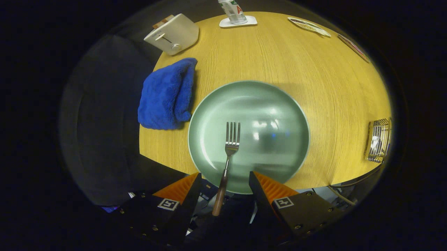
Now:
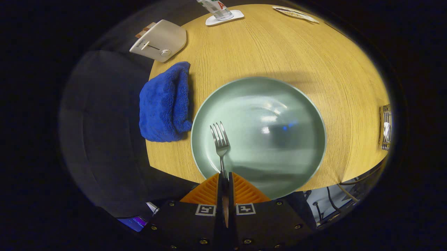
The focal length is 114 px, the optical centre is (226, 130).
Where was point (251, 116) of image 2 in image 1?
[247, 116]
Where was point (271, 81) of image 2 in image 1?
[268, 86]
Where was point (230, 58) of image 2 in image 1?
[236, 61]
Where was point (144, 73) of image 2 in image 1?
[149, 64]
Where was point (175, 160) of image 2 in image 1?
[167, 150]
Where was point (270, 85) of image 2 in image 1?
[267, 90]
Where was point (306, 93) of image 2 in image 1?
[297, 100]
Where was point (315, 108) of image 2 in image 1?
[302, 113]
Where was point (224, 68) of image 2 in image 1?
[228, 69]
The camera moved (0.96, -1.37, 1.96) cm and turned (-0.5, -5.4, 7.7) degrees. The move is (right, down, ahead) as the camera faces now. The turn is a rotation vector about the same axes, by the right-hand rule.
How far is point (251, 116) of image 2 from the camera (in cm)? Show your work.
Match in image 1: (247, 116)
Lens distortion: small
Without the rotation = (247, 116) rotated by (0.5, 5.4, -7.7) degrees = (256, 111)
Parallax in x = 256 - 251 = 5 px, too small to triangulate
Estimated depth ~ 17.0 cm
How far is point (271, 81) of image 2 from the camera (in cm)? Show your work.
Match in image 1: (268, 86)
Lens distortion: too large to triangulate
Estimated depth ~ 12.9 cm
